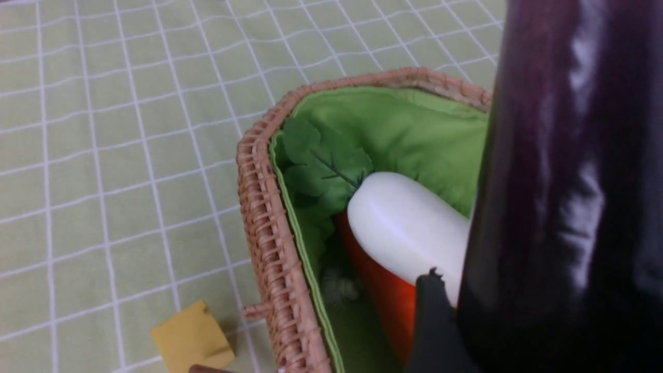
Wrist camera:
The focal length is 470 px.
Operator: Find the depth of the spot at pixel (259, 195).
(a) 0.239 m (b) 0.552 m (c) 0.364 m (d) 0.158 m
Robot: (a)
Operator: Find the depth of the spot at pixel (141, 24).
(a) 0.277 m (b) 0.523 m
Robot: (b)
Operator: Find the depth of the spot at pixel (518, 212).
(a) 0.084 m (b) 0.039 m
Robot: (a)
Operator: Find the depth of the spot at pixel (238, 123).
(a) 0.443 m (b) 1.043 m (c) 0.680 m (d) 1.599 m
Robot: (a)
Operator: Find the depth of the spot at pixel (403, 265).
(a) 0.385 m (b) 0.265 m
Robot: (b)
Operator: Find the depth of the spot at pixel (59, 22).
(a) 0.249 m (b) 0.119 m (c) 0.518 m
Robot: (c)
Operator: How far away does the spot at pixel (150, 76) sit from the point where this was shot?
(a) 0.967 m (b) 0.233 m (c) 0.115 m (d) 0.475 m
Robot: (d)
